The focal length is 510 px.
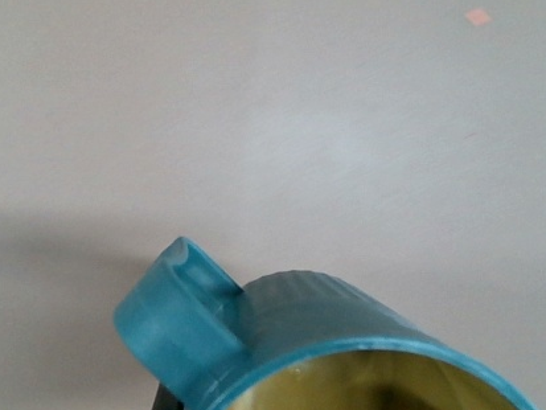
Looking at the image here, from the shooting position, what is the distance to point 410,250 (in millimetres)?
337

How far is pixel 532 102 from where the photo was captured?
34.7 centimetres

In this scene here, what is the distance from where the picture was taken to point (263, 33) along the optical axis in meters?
0.32

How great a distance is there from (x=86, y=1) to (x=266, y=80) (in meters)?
0.12

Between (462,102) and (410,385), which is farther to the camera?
(462,102)

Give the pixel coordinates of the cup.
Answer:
(380, 356)

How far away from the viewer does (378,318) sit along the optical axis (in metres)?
0.18

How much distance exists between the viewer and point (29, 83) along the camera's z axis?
0.974 feet

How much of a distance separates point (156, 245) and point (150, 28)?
0.13 meters

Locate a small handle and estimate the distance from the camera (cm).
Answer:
[180,326], 11.1 cm

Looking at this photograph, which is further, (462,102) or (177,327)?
(462,102)

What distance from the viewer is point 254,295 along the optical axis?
16.4 cm

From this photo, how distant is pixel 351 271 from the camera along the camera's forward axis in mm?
332

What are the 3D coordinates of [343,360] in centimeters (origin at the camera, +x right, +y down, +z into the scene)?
(2.5, 5.5, 18.3)

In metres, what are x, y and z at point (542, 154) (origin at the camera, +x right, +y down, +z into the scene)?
(0.174, -0.033, 0.349)

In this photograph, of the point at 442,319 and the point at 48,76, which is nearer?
the point at 48,76

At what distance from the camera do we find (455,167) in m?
0.34

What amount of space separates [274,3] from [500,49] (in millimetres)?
148

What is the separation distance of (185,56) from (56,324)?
0.603 ft
